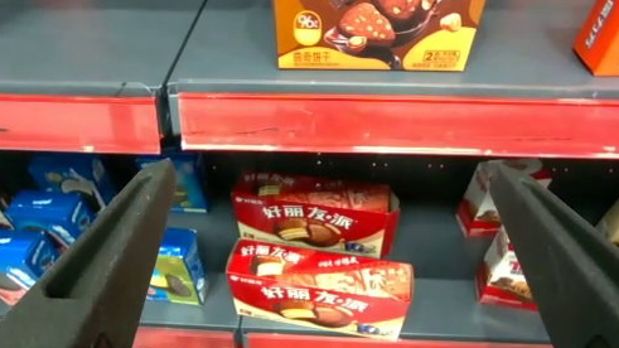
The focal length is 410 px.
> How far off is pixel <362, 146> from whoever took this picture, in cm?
roughly 29.5 cm
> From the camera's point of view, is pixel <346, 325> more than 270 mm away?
yes
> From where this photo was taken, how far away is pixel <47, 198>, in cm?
roughly 55.1 cm
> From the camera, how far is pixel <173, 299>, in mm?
roughly 563 mm
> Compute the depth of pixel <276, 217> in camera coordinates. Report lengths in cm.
roughly 57.5 cm
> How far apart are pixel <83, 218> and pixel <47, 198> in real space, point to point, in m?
roughly 0.054 m
